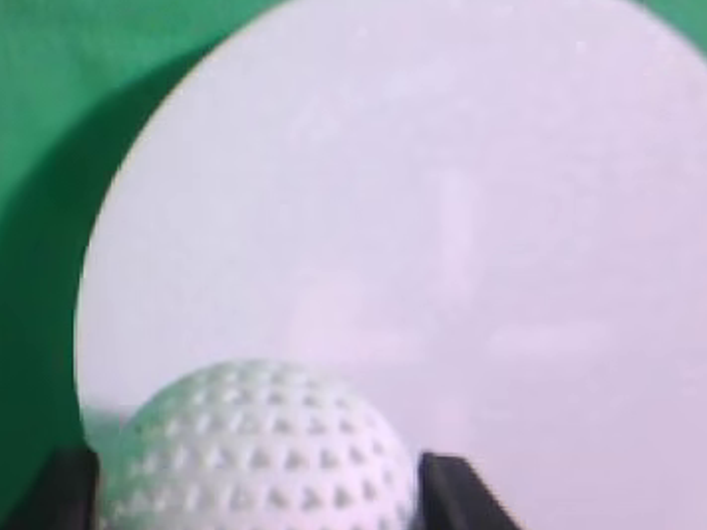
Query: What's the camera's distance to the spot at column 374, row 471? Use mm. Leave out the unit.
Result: 105
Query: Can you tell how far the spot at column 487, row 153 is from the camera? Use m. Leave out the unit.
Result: 0.161
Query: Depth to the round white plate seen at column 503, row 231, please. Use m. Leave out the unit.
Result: 0.163
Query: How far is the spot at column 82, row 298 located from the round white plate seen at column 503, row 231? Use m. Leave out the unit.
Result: 0.069
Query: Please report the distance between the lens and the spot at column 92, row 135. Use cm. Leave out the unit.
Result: 16.2
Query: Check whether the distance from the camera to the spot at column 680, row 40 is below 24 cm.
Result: Yes
